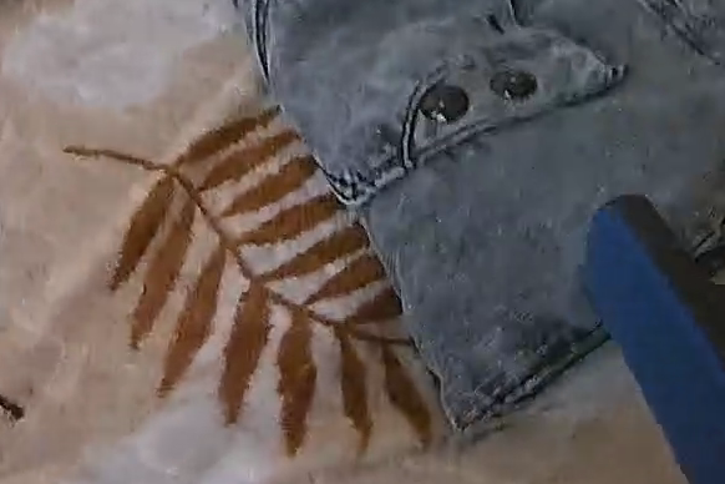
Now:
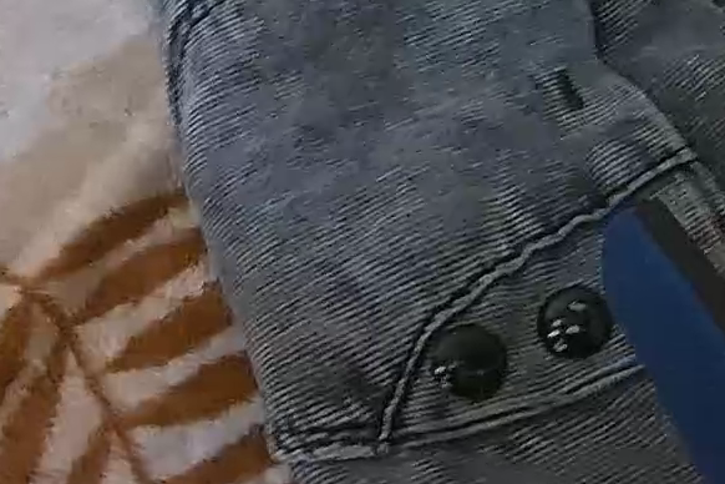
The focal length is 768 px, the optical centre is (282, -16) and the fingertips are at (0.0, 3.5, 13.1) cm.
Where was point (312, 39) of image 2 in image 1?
[342, 0]
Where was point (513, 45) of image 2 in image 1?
[461, 2]
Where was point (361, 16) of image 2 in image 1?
out of view
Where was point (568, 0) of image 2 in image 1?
out of view
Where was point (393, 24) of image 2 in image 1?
out of view
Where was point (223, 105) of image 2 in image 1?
[294, 40]
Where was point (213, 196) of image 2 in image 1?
[290, 96]
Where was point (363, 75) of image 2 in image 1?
[372, 19]
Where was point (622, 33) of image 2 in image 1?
out of view
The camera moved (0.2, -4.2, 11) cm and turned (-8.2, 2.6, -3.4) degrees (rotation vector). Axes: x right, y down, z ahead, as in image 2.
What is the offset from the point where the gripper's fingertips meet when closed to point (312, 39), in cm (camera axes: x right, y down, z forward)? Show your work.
Match in image 1: (342, 0)
Lens distortion: small
With the camera's turn undone = (342, 0) rotated by (8.2, -2.6, 3.4) degrees = (310, -108)
Shift in y = -108 - 39 = -147 px
Pixels from centre = -108 - (-16) = -92 px
Depth = (focal length * move down - pixels from centre * move ahead) / shift = (768 * (-4.2) - (-92) * 11) / (-147) = (-3225.6 - (-1012)) / (-147) = -2213.6 / (-147) = 15.1 cm
Right of the camera = (x - centre x) * depth / focal length = (312 - 282) * 15.1 / 768 = 0.6 cm
Down from the camera = (y - centre y) * depth / focal length = (39 - (-16)) * 15.1 / 768 = 1.1 cm
Offset = (right, down, depth) - fingertips = (0.6, 1.1, 15.1) - (0.0, 3.5, 13.1) = (0.6, -2.4, 2.0) cm
If I closed now, would that point be between the fingertips? no
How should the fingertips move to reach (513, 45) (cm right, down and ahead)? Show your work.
Match in image 1: (461, 2)
Lens distortion: small
With the camera's turn undone = (461, 2) rotated by (8.2, -2.6, 3.4) degrees = (427, -98)
Shift in y = -98 - 45 = -143 px
Pixels from centre = -98 - (-16) = -82 px
Depth = (focal length * move down - pixels from centre * move ahead) / shift = (768 * (-4.2) - (-82) * 11) / (-143) = (-3225.6 - (-902)) / (-143) = -2323.6 / (-143) = 16.2 cm
Right of the camera ~ 5.1 cm
Down from the camera ~ 1.3 cm
Offset = (right, down, depth) - fingertips = (5.1, 1.3, 16.2) - (0.0, 3.5, 13.1) = (5.1, -2.2, 3.1) cm
If I closed now, would that point be between the fingertips? no
